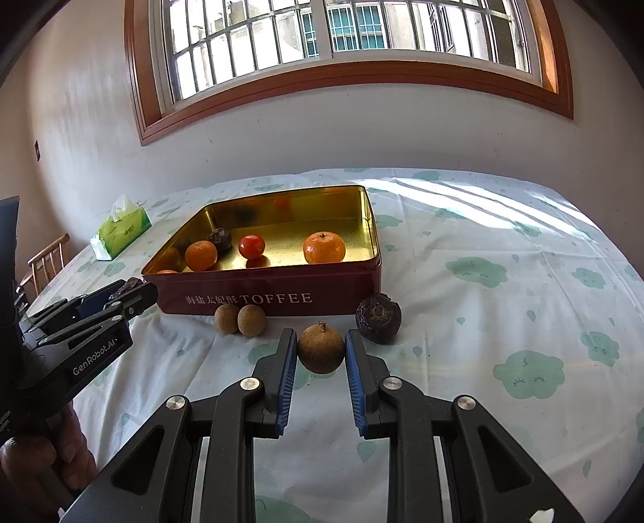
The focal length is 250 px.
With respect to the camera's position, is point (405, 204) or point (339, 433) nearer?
point (339, 433)

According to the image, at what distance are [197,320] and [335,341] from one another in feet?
0.54

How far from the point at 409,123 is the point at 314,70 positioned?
11.35 inches

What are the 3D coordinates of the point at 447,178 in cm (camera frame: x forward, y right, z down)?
(44.1, 26.3, -19.7)

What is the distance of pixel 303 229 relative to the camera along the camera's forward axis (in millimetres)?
328

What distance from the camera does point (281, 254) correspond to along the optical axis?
28.8 cm

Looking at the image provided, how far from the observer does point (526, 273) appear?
20.2 cm

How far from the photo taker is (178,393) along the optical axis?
15.2 cm

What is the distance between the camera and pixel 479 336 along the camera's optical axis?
6.29 inches

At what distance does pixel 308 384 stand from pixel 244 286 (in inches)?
3.57

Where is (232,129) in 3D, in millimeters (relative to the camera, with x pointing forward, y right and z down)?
(645, -277, -450)

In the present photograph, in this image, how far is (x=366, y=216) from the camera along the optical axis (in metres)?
0.32

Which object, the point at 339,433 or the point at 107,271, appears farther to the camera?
the point at 107,271

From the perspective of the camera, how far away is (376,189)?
421mm

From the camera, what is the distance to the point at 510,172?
51.5cm

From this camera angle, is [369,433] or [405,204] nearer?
[369,433]

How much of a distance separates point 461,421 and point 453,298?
16.0 cm
